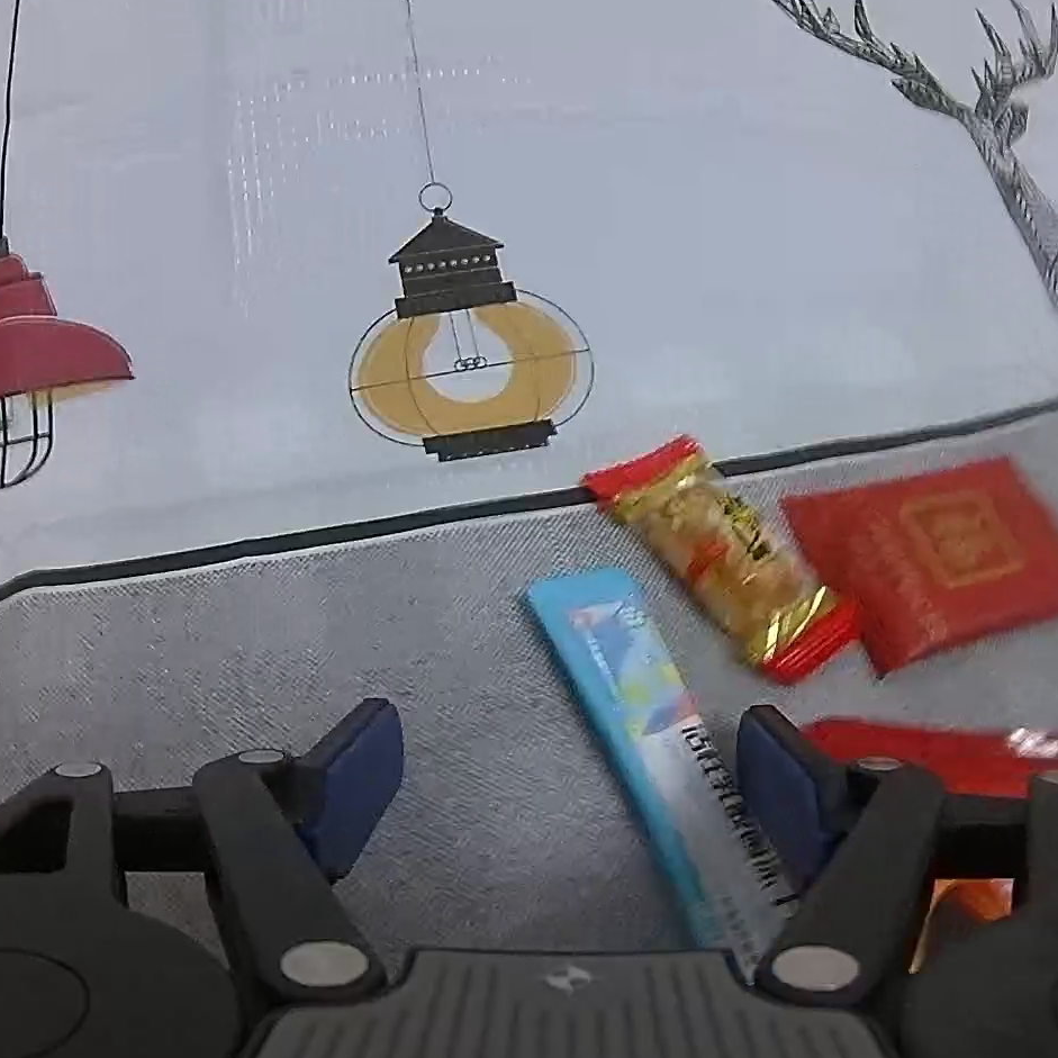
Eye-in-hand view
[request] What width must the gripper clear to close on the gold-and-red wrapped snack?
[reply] 2.5 centimetres
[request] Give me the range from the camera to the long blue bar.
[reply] 16.4 centimetres
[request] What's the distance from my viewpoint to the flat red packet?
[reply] 20.0 centimetres
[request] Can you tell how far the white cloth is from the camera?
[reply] 24.5 centimetres
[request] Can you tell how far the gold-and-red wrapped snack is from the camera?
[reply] 19.0 centimetres
